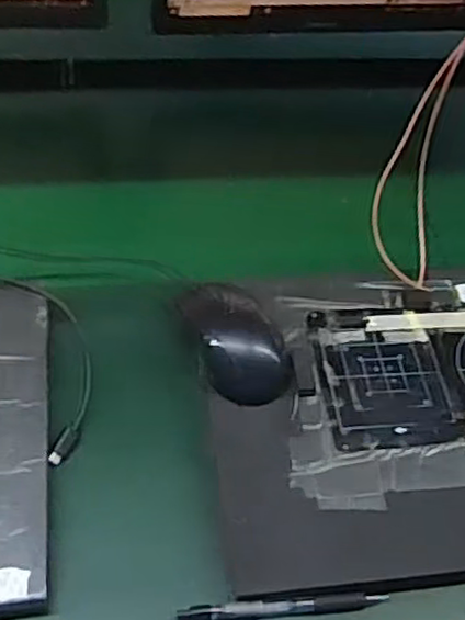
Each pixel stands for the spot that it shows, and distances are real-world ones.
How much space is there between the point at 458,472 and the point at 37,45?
60.8cm

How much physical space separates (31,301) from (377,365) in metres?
0.28

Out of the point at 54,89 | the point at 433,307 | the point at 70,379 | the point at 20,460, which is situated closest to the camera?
the point at 20,460

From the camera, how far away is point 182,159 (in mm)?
896

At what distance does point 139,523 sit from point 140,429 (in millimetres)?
73

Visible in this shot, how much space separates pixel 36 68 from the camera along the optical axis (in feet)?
2.77

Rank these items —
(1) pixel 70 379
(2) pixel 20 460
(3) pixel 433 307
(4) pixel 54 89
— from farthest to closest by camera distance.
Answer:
(4) pixel 54 89 → (3) pixel 433 307 → (1) pixel 70 379 → (2) pixel 20 460

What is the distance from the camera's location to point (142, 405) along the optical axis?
0.57 metres

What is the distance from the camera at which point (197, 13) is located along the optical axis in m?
0.82

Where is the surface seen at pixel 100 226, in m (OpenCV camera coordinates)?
(-0.143, -0.089, 0.838)

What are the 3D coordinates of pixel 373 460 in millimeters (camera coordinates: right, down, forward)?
(103, 110, 549)

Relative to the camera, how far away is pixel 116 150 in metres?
0.90

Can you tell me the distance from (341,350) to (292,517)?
147 millimetres

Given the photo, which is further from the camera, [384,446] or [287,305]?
[287,305]

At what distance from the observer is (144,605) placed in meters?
0.49

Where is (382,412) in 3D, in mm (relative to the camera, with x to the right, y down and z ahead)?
(113, 77, 570)

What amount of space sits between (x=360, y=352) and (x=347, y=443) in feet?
0.29

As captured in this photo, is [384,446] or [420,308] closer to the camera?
[384,446]

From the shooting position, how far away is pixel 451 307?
0.64 metres

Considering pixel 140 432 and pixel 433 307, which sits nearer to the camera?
pixel 140 432

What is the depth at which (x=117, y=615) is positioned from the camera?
48.6cm

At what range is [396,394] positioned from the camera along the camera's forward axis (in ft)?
1.90

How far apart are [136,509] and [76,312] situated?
16.7 cm
